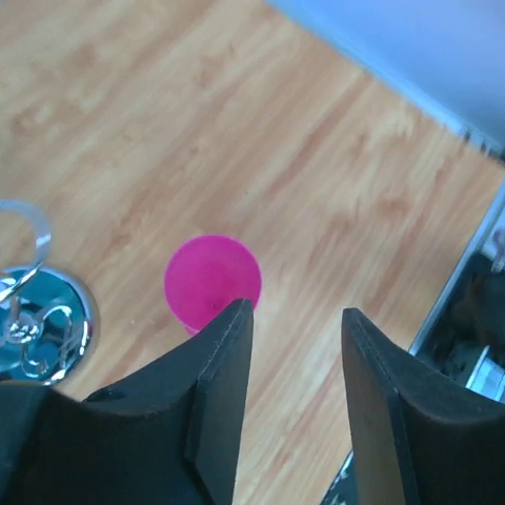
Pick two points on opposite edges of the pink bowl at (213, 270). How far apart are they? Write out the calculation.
Actual size ≈ 8.1 cm
Edges: (165, 299), (255, 258)
Size in the image = √((255 − 165)² + (299 − 258)²) = 99 px
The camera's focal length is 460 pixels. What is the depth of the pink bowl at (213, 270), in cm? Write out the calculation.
Distance = focal length × actual size ÷ size in the image = 460 × 8.1 ÷ 99 = 37.6 cm
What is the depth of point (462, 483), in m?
0.05
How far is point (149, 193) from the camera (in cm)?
55.8
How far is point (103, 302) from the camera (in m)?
0.51
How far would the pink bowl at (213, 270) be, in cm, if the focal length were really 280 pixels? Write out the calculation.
Distance = focal length × actual size ÷ size in the image = 280 × 8.1 ÷ 99 = 22.9 cm
